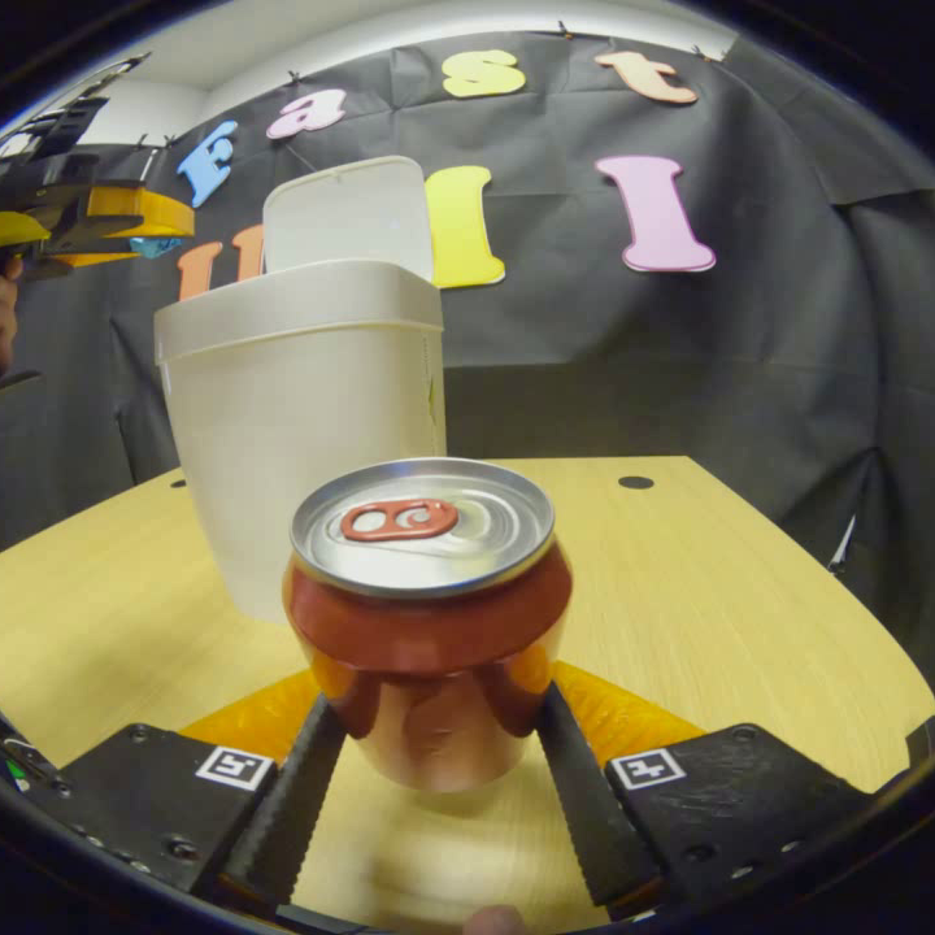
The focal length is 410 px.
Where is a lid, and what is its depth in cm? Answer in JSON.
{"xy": [426, 527], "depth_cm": 8.3}
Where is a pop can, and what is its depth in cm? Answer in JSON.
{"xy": [426, 586], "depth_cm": 6.9}
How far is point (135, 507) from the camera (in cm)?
64.3
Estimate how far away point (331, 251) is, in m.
0.377
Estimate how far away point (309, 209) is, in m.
0.353
